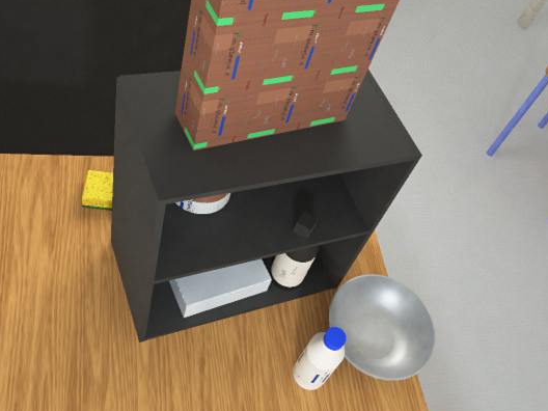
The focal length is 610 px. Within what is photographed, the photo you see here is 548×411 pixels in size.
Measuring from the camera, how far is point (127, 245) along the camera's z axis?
0.869m

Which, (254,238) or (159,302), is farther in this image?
(159,302)

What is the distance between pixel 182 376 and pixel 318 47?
1.742 feet

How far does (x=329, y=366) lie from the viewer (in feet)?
2.828

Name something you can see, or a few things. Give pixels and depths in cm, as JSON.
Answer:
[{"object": "bowl", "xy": [383, 327], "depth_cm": 102.4}, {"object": "bottle", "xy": [320, 358], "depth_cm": 85.8}]

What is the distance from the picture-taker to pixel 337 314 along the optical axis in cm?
99.8

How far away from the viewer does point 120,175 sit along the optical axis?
2.677 ft

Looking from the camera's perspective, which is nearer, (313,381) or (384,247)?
(313,381)

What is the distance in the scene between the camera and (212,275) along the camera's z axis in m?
0.960

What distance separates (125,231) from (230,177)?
0.255m

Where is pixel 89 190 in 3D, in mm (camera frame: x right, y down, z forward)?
(-302, -25, 1026)

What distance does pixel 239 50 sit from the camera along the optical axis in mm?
586

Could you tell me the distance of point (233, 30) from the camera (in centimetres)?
56.2

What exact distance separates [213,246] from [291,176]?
0.188m

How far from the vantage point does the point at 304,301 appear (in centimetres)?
102.4

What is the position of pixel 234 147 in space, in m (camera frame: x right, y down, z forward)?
(-0.046, -0.067, 0.704)

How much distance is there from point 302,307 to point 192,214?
0.916ft

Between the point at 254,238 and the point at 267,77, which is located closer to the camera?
the point at 267,77
